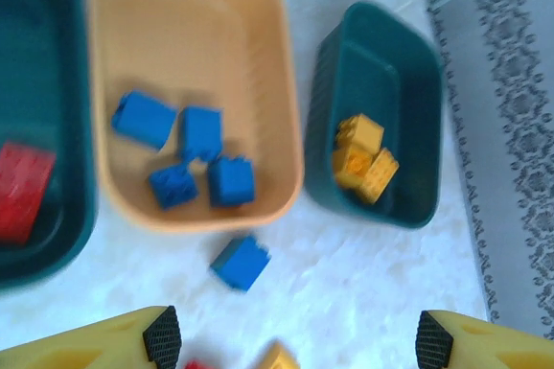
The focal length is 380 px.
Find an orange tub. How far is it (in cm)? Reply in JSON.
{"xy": [190, 30], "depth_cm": 36.4}
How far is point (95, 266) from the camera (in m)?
0.29
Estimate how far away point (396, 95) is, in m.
0.51
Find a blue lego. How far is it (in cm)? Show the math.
Location: (143, 119)
Opposite edges: (118, 107), (169, 131)
Size in the image = √((169 - 118)² + (131 - 107)²) = 56 px
Physical size ≈ 4.2 cm
Depth = focal length · physical size / size in the image = 380 · 4.2 / 56 = 28.5 cm
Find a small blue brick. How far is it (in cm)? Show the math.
Location: (173, 183)
Opposite edges: (154, 193), (193, 178)
Size in the image = √((193 - 154)² + (193 - 178)²) = 42 px
Physical size ≈ 3.4 cm
Depth = focal length · physical size / size in the image = 380 · 3.4 / 42 = 30.8 cm
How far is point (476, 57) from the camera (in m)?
0.62
